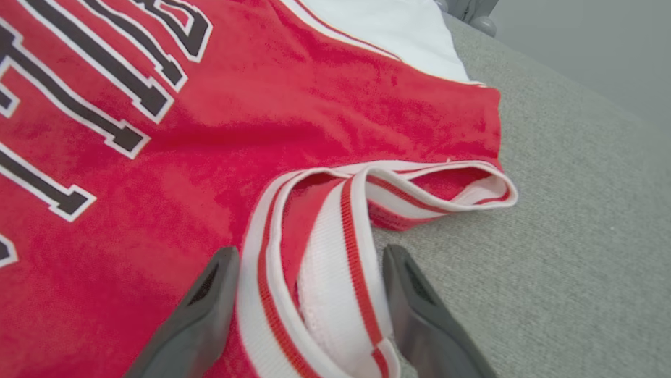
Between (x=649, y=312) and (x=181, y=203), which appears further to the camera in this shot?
(x=649, y=312)

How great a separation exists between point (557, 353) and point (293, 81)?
0.159m

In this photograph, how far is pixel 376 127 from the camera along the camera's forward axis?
0.165m

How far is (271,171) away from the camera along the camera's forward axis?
0.143 m

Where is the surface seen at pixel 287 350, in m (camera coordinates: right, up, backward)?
(-0.012, -0.041, -0.086)

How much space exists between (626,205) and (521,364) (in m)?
0.126

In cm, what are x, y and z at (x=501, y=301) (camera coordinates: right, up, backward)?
(6.8, -4.6, -14.8)

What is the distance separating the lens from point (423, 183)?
6.11 inches

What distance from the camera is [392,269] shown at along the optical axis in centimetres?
9.5

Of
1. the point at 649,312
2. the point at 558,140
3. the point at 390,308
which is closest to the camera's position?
the point at 390,308

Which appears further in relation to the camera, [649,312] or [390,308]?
[649,312]

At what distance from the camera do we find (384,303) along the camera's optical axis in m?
0.096

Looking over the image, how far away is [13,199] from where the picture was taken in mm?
106

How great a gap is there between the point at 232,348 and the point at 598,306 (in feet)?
0.526

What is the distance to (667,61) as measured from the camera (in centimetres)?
46.8

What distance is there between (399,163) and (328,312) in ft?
0.256

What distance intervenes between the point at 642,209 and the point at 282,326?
22.0 centimetres

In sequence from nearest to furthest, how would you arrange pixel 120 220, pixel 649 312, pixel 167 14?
pixel 120 220, pixel 167 14, pixel 649 312

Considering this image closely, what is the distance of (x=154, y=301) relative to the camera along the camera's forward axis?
106 millimetres

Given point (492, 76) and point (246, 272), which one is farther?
point (492, 76)

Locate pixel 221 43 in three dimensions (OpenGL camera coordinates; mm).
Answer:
(-49, 62, -155)

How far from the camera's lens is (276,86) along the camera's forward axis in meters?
0.159

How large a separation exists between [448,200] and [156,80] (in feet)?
0.418
